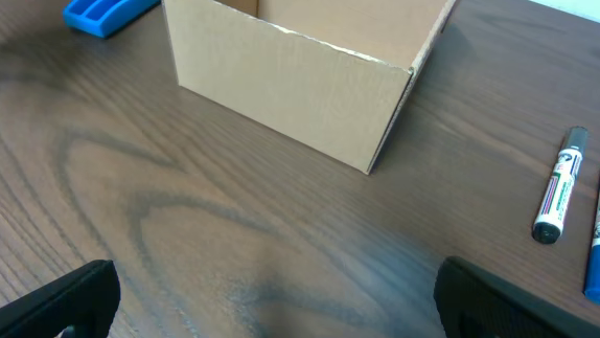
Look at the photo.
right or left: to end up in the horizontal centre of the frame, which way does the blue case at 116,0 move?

right

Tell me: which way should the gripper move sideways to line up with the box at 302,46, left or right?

right

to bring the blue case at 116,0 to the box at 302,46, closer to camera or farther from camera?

closer

